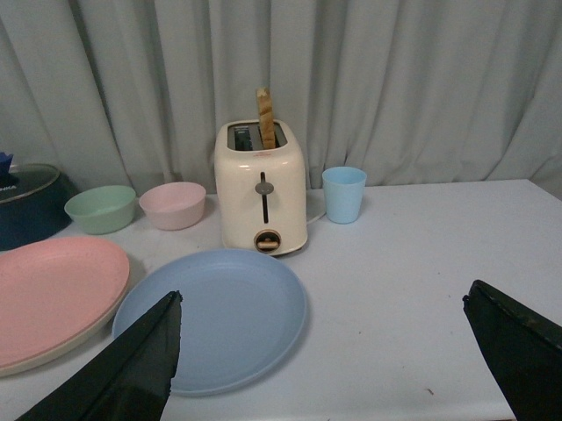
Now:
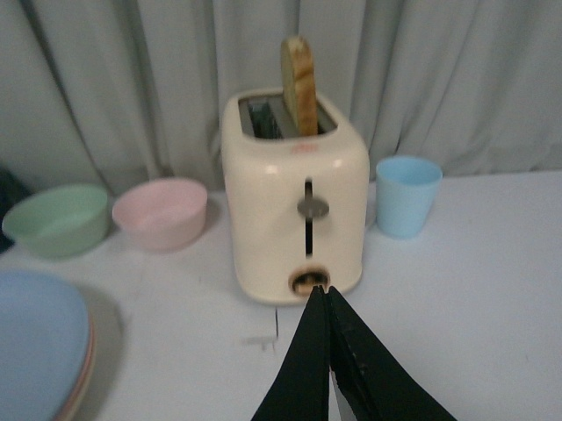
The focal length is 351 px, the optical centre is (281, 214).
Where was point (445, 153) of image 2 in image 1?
[382, 166]
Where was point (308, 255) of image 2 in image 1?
[265, 223]
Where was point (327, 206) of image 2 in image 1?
[272, 187]
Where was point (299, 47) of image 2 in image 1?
[263, 94]
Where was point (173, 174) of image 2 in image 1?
[182, 179]
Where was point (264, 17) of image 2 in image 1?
[246, 73]
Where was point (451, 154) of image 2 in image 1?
[387, 168]
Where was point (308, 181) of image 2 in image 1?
[262, 172]
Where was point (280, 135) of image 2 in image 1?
[251, 148]
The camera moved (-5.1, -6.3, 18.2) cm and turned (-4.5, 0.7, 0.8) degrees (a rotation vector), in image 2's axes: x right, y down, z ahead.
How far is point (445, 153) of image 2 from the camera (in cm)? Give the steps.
Match in image 1: (382, 166)
Lens distortion: small
Without the rotation = (382, 166) rotated by (4.5, -0.7, -0.8) degrees = (378, 136)
Parallax in x = 378 − 445 = -67 px
Pixels from centre = 378 − 281 = 97 px
Depth = (focal length × move right − pixels from centre × move ahead) ÷ parallax = (351 × (-5.1) − 97 × 18.2) ÷ (-67) = (-1790.1 − 1765.4) ÷ (-67) = -3555.5 ÷ (-67) = 53.1 cm
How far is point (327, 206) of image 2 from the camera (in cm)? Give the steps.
Match in image 1: (272, 187)
Lens distortion: small
Without the rotation = (272, 187) rotated by (4.5, -0.7, -0.8) degrees = (267, 159)
Parallax in x = 267 − 327 = -60 px
Pixels from centre = 267 − 281 = -14 px
Depth = (focal length × move right − pixels from centre × move ahead) ÷ parallax = (351 × (-5.1) − (-14) × 18.2) ÷ (-60) = (-1790.1 − (-254.8)) ÷ (-60) = -1535.3 ÷ (-60) = 25.6 cm
